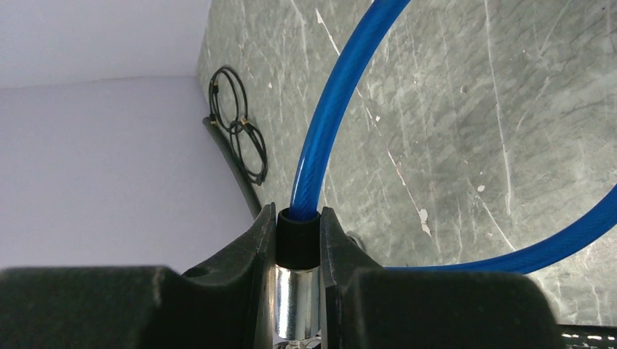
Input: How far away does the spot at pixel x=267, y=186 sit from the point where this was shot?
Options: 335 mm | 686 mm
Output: 686 mm
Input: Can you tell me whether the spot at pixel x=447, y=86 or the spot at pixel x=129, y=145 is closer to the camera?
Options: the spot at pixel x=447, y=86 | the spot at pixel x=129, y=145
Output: the spot at pixel x=447, y=86
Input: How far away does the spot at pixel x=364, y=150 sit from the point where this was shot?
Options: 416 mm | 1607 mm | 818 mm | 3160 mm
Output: 416 mm
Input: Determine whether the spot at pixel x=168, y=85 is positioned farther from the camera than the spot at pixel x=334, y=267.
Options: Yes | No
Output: Yes
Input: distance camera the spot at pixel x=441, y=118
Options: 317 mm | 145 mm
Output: 317 mm
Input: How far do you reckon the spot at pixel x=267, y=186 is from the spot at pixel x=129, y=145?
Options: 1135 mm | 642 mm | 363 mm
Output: 363 mm
